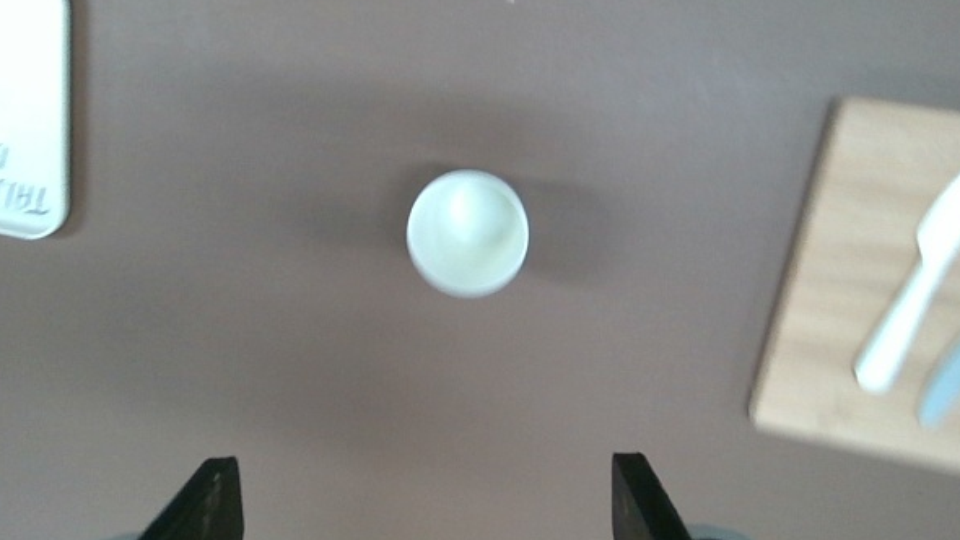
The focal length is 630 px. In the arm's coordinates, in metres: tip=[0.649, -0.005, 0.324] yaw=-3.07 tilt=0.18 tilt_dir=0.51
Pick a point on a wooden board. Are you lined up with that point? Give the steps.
Wooden board: pixel (889, 160)
Going straight down, the gripper lands at: (519, 235)
Offset right in the image ≈ 0.242 m
Offset up in the image ≈ 0.059 m
Image right, in the arm's axes = (cos(yaw), sin(yaw)) = (cos(-3.07), sin(-3.07)) = (-0.997, -0.072)
Image up, in the arm's axes = (-sin(yaw), cos(yaw)) = (0.072, -0.997)
Move = offset right * image right + offset up * image up = 0.242 * (-0.997, -0.072) + 0.059 * (0.072, -0.997) = (-0.237, -0.076) m
Goal = tip + move = (0.649, -0.005) + (-0.237, -0.076) = (0.412, -0.081) m
Length of the move = sqrt((-0.237)^2 + (-0.076)^2) = 0.249 m
Lined up (within 0.02 m)? 0.249 >= 0.02, so no
